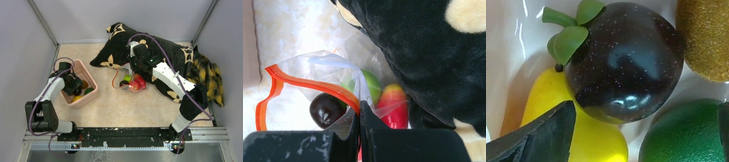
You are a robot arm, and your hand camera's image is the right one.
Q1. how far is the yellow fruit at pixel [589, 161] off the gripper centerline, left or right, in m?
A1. 0.033 metres to the left.

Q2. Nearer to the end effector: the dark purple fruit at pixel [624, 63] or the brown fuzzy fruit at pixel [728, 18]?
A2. The dark purple fruit.

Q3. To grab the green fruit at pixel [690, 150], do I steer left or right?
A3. Right.

